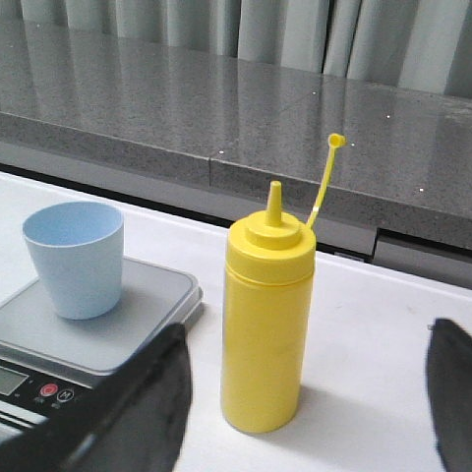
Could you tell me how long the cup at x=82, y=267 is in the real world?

3.9 in

